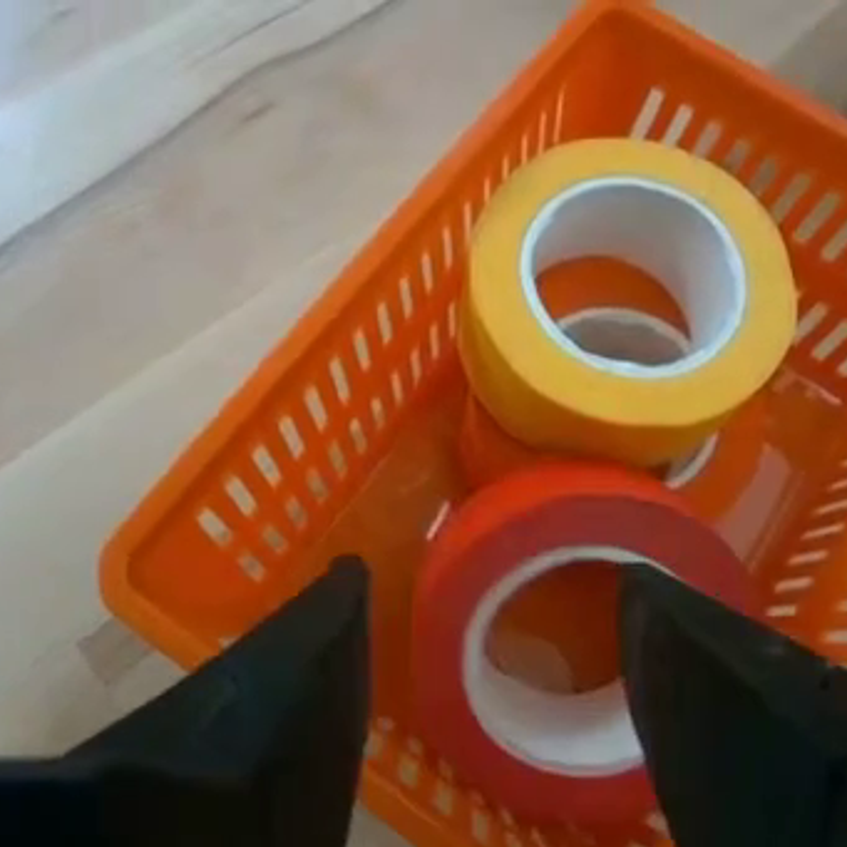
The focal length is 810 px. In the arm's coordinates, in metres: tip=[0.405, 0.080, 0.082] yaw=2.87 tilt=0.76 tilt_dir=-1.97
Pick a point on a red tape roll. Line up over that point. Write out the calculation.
Red tape roll: pixel (555, 624)
Where the gripper would land: (469, 628)
Offset right in the image: about 0.020 m
Offset up in the image: about 0.004 m
Image right, in the arm's axes = (cos(yaw), sin(yaw)) = (cos(2.87), sin(2.87)) = (-0.963, 0.268)
Image up, in the arm's axes = (-sin(yaw), cos(yaw)) = (-0.268, -0.963)
Move = offset right * image right + offset up * image up = 0.020 * (-0.963, 0.268) + 0.004 * (-0.268, -0.963) = (-0.020, 0.002) m
New position = tip + move = (0.405, 0.080) + (-0.020, 0.002) = (0.385, 0.082) m
Distance to move = sqrt((-0.020)^2 + 0.002^2) = 0.02010 m
Lined up before the move (within 0.02 m)? 0.02010 >= 0.02, so no
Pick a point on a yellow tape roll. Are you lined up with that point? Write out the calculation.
Yellow tape roll: pixel (629, 299)
Where the gripper would land: (469, 628)
Offset right in the image: about 0.033 m
Offset up in the image: about 0.064 m
Image right, in the arm's axes = (cos(yaw), sin(yaw)) = (cos(2.87), sin(2.87)) = (-0.963, 0.268)
Image up, in the arm's axes = (-sin(yaw), cos(yaw)) = (-0.268, -0.963)
Move = offset right * image right + offset up * image up = 0.033 * (-0.963, 0.268) + 0.064 * (-0.268, -0.963) = (-0.049, -0.053) m
New position = tip + move = (0.405, 0.080) + (-0.049, -0.053) = (0.356, 0.027) m
Distance to move = sqrt((-0.049)^2 + (-0.053)^2) = 0.072 m
Lined up (within 0.02 m)? 0.072 >= 0.02, so no
